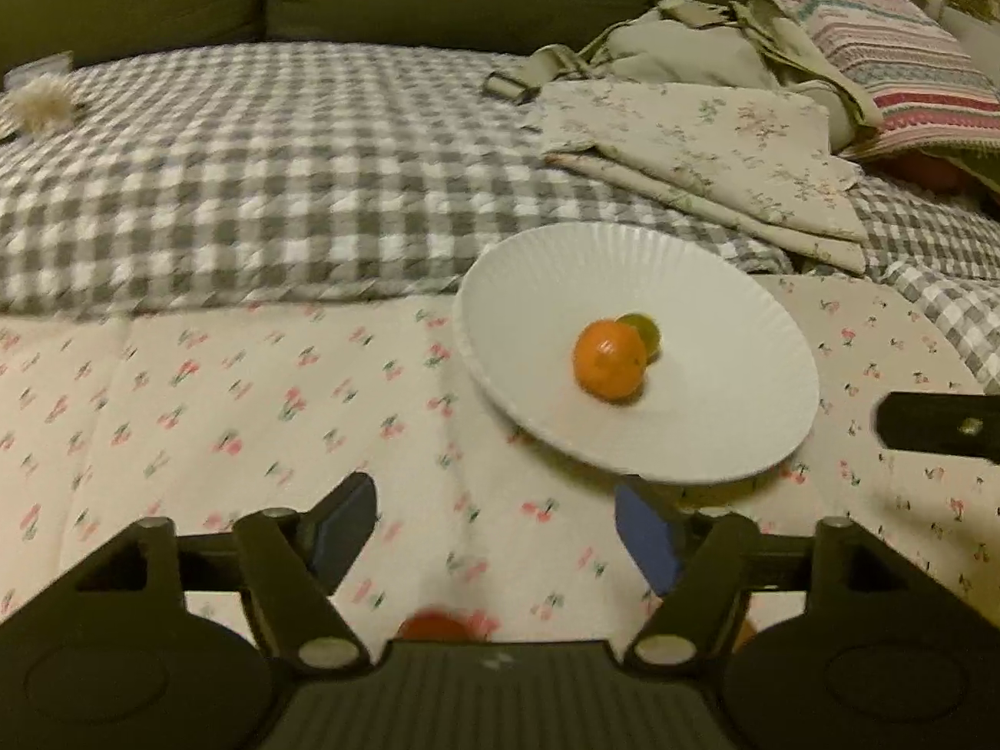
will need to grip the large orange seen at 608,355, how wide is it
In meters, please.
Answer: ~0.040 m.
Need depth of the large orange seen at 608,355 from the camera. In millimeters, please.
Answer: ~295 mm.
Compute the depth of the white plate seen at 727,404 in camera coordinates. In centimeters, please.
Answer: ~31.0 cm.
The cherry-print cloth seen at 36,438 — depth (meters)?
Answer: ~0.244 m.
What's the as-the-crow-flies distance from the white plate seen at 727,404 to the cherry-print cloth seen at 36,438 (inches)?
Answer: ~15.8 in.
